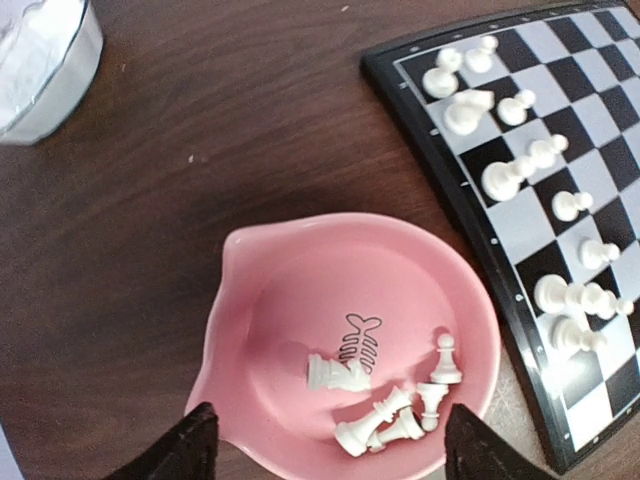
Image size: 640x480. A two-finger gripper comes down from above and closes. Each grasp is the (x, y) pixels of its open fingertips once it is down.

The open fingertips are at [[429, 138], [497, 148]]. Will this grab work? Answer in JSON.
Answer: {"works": false, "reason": "slips"}

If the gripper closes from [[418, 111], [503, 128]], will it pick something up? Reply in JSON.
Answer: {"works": true}

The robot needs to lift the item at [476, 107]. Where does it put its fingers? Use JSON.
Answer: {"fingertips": [[412, 100], [509, 134]]}

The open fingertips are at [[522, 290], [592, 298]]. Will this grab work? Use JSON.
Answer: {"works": true}

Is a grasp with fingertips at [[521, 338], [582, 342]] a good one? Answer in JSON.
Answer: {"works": false, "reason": "slips"}

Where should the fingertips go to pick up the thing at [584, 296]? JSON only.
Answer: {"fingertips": [[538, 331], [568, 255]]}

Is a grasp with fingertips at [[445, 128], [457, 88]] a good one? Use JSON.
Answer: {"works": false, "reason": "misses"}

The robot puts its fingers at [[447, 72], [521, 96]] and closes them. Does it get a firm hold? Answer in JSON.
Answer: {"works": false, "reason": "misses"}

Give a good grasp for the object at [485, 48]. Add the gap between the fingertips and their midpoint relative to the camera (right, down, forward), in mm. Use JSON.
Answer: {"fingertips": [[443, 45], [514, 73]], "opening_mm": 45, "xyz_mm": [86, -109, 159]}

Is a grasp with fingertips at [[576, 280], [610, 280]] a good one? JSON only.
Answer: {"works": false, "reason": "slips"}

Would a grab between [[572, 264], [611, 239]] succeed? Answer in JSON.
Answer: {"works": true}

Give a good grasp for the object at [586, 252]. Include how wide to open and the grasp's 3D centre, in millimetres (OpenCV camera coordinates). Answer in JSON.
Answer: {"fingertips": [[572, 271], [612, 239]], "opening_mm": 38, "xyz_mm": [145, 3, 145]}

